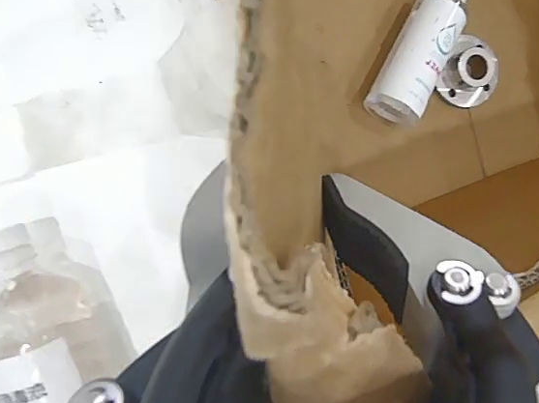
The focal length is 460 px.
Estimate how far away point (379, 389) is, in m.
0.085
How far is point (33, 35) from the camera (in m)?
0.289
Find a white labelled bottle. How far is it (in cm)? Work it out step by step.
Pixel: (404, 85)
Opposite edges: (405, 23), (453, 48)
Apparent size = √((453 − 405)² + (48 − 23)²) = 54 px
Physical size ≈ 3.8 cm
Distance = focal length × physical size ÷ apparent size = 460 × 3.8 ÷ 54 = 32.4 cm
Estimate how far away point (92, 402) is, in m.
0.072
